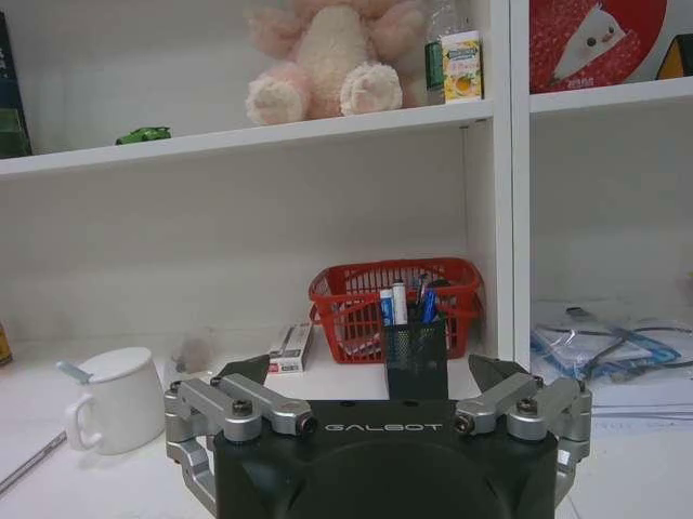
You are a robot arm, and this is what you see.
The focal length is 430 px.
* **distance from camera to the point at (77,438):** 45 centimeters
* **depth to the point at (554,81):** 58 centimeters
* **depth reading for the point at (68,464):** 48 centimeters
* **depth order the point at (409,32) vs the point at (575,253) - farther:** the point at (575,253)
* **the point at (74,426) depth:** 44 centimeters
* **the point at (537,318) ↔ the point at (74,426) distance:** 62 centimeters
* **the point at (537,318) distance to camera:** 65 centimeters
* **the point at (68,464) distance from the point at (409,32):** 66 centimeters
